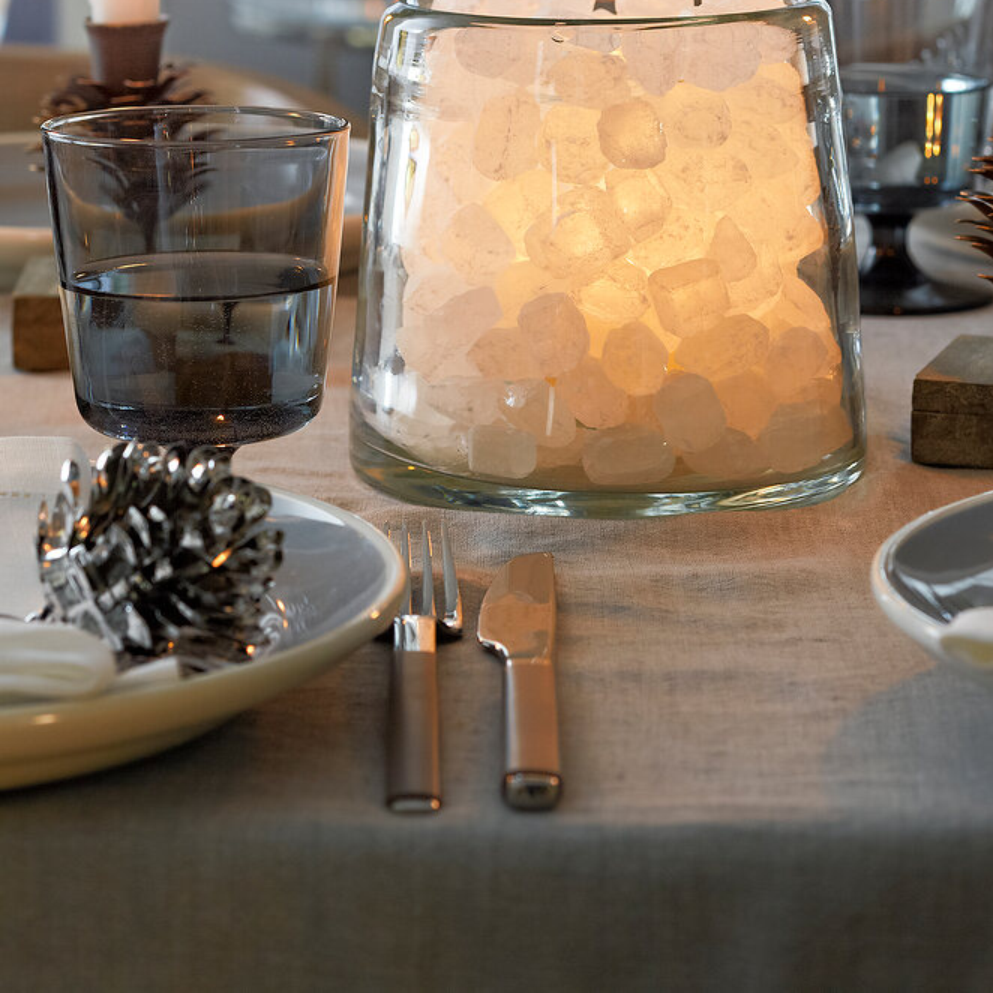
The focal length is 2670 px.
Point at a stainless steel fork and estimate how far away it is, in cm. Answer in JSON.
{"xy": [420, 675], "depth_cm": 72.7}
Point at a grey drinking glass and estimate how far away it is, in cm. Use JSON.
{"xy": [908, 104], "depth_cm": 113.8}
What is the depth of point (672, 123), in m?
0.863
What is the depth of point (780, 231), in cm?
88.2
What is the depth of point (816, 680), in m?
0.747
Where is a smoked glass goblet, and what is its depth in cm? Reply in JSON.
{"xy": [197, 267], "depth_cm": 83.9}
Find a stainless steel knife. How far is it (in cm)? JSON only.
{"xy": [527, 678], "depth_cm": 72.9}
